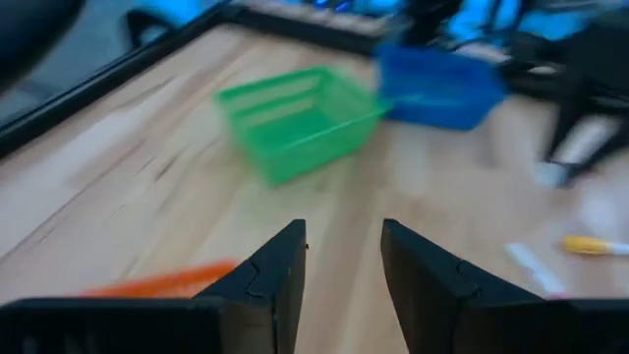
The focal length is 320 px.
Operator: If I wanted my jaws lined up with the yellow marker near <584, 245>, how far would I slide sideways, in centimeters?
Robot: right: 24 centimeters
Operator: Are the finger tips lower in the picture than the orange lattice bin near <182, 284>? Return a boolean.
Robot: false
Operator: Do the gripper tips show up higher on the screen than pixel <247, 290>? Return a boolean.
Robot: true
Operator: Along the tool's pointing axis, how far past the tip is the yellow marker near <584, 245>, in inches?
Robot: 6 inches
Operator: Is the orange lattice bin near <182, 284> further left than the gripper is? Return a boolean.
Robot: true
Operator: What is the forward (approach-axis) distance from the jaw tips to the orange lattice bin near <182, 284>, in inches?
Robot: 2 inches
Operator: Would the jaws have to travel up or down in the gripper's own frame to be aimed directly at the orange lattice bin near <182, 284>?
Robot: down
